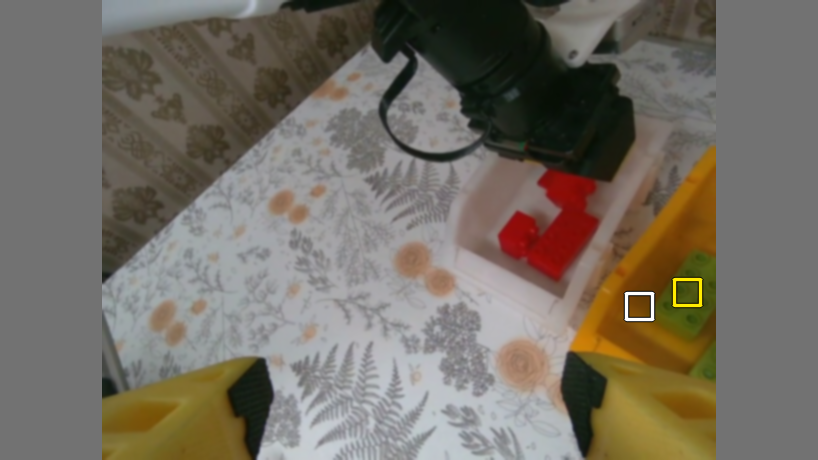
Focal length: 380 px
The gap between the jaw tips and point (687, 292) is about 28 cm.
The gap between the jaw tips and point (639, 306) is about 28 cm.
